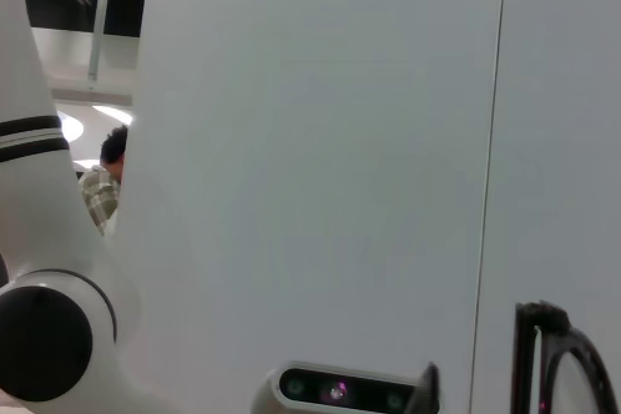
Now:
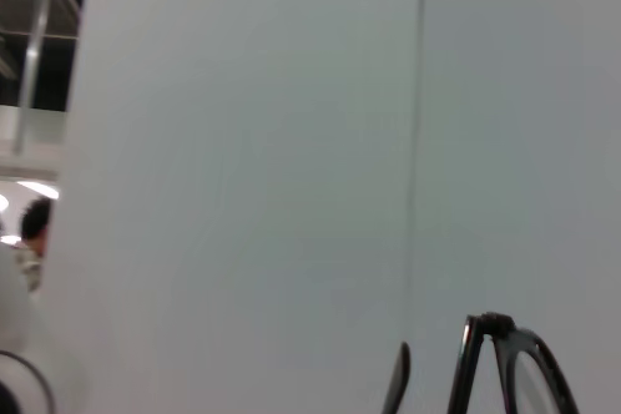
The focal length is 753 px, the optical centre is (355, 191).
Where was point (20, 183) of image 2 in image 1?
[95, 108]
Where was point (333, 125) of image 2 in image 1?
[409, 46]
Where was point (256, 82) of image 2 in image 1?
[328, 1]
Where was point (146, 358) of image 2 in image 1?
[220, 280]
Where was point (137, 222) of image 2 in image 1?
[210, 145]
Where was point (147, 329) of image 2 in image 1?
[221, 252]
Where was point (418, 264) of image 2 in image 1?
[496, 193]
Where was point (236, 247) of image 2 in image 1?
[308, 172]
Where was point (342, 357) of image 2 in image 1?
[415, 285]
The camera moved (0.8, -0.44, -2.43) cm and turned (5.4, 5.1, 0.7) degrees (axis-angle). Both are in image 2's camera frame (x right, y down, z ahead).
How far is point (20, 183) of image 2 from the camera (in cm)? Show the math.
Same point in image 1: (95, 108)
Lens distortion: small
With the camera's turn undone = (95, 108) rotated by (-5.4, -5.1, -0.7) degrees = (19, 181)
Parallax in y = 181 - 183 = -2 px, too small to triangulate
Depth ≈ 359.3 cm
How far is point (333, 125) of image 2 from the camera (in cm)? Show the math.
Same point in image 1: (409, 46)
Lens distortion: small
With the camera's turn undone = (409, 46) rotated by (-5.4, -5.1, -0.7) degrees = (340, 119)
Parallax in x = 340 - 333 = 7 px, too small to triangulate
Depth ≈ 78.7 cm
